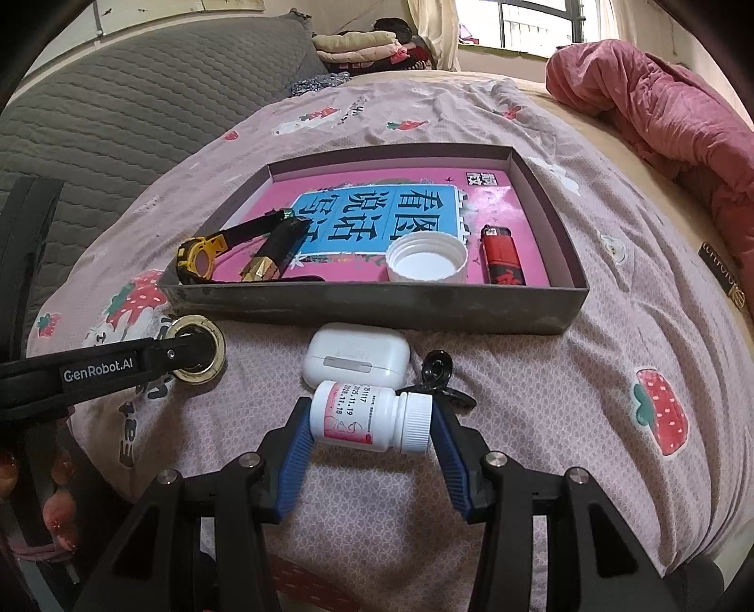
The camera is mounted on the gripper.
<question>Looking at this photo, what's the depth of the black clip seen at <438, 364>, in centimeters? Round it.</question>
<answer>around 15 cm</answer>
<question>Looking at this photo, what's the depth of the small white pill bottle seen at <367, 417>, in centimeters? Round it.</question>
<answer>around 10 cm</answer>
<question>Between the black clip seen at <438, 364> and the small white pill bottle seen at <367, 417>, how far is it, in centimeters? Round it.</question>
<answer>around 6 cm</answer>
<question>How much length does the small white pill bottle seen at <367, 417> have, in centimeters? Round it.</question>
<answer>around 5 cm</answer>
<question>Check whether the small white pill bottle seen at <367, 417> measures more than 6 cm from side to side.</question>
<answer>no</answer>
